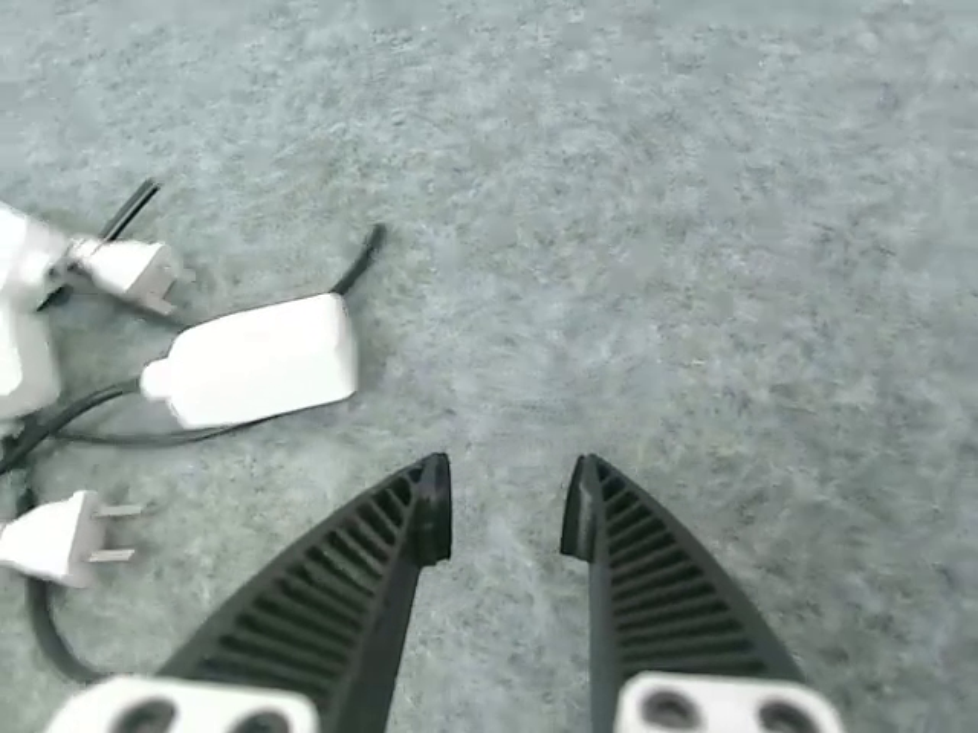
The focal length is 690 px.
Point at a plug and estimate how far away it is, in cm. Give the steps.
Location: (55, 542)
Edges: (58, 584), (76, 492)
Apparent span = √((76 − 58)² + (584 − 492)²) = 94 px
Actual span ≈ 2.6 cm
Distance = focal length × actual span ÷ apparent span = 690 × 2.6 ÷ 94 = 19.1 cm
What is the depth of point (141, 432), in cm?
21.1
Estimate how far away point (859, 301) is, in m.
0.20
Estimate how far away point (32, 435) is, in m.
0.20
